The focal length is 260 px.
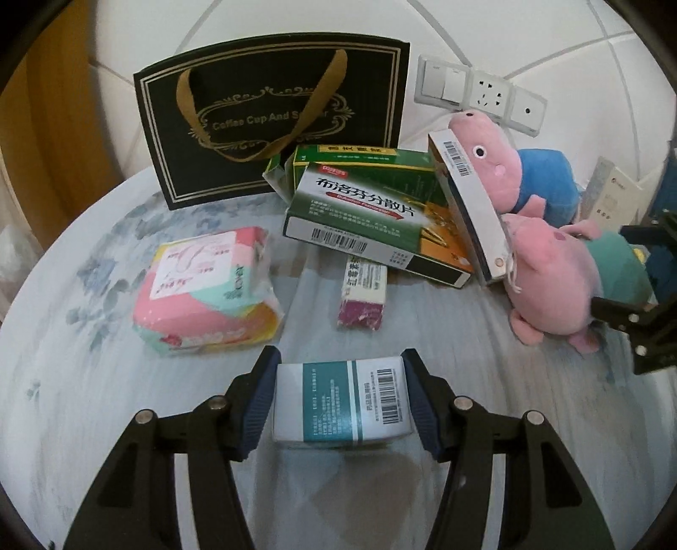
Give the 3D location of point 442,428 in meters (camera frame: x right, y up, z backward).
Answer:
(0.033, -0.045, -0.068)

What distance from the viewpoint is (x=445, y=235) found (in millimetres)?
192

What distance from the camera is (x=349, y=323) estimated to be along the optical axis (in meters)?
0.163

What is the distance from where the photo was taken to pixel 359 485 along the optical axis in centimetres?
10.4

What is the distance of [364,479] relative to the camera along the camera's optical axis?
10.6cm

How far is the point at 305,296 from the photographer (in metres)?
0.181

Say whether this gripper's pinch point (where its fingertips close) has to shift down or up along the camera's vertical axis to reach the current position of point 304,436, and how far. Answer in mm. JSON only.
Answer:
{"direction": "down", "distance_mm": 26}

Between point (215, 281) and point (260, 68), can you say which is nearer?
point (215, 281)

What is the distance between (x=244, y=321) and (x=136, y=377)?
100mm

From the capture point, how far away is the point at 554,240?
0.425 ft

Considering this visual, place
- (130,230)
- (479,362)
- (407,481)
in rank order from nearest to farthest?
(407,481), (479,362), (130,230)

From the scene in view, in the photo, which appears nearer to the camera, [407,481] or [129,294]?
[407,481]

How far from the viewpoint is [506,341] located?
15.9cm

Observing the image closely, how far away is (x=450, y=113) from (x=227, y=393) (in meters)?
0.471

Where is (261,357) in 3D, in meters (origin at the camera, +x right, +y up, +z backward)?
(-0.034, -0.032, -0.110)

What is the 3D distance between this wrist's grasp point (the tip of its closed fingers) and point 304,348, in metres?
0.032

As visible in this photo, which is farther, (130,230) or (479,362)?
(130,230)

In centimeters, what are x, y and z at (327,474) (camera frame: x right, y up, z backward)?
(-0.5, -9.6, -10.7)

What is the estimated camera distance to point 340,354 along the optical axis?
0.154 m

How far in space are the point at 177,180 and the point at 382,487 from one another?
33.0 centimetres

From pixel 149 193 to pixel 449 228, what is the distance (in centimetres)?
40.0

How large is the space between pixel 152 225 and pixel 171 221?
0.090ft

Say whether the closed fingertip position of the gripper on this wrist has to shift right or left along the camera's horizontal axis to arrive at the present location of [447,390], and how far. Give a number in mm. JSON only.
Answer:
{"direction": "right", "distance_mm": 42}

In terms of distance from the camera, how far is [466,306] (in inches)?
7.04

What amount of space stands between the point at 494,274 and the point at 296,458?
170 millimetres

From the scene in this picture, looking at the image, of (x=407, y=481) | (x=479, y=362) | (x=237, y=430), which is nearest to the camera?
(x=237, y=430)

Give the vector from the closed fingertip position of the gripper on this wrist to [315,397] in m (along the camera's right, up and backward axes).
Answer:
(-0.009, -0.012, 0.028)
